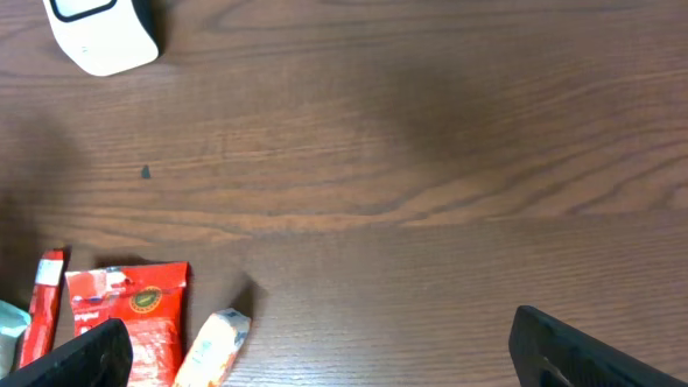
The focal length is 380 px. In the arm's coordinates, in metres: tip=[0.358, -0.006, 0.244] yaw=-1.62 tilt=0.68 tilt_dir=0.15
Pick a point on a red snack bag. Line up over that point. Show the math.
Red snack bag: pixel (47, 291)
Spot straight below the gripper: (357, 313)
Offset right in the image ≈ -0.312 m
Offset up in the image ≈ 0.018 m
Image right, in the arm's axes = (cos(yaw), sin(yaw)) = (cos(-1.62), sin(-1.62)) = (-0.049, -0.999)
Image up, in the arm's axes = (-sin(yaw), cos(yaw)) = (0.999, -0.049)
Move = offset right * image right + offset up * image up = -0.312 * (-0.049, -0.999) + 0.018 * (0.999, -0.049) = (0.033, 0.311) m
Target = tip + move = (0.358, -0.006) + (0.033, 0.311) = (0.391, 0.305) m
Distance to move = sqrt(0.033^2 + 0.311^2) = 0.313 m
Lined up to begin with (within 0.02 m)? 0.313 >= 0.02, so no
